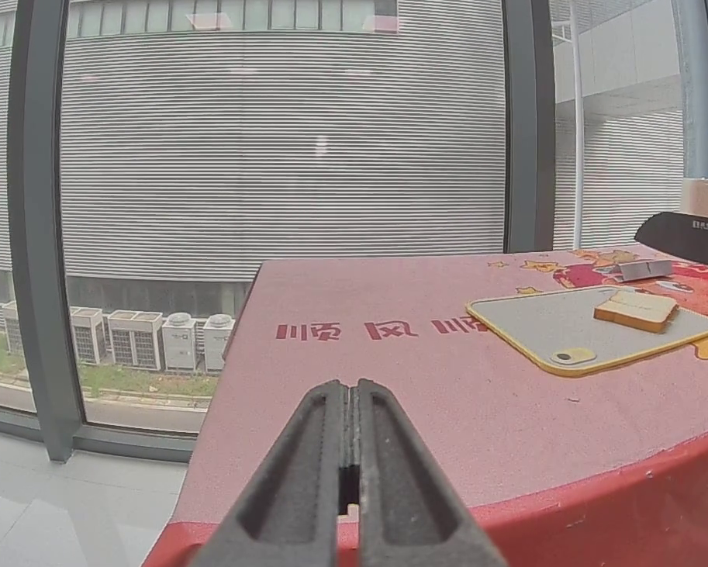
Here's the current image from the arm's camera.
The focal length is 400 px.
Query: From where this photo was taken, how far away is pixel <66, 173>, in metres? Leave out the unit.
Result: 1.048
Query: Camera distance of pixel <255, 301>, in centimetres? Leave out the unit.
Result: 51.4
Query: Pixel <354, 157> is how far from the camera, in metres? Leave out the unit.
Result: 1.138
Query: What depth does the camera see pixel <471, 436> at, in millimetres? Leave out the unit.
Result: 264
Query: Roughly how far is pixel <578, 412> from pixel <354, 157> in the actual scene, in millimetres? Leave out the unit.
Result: 989
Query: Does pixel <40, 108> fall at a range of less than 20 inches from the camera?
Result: No.
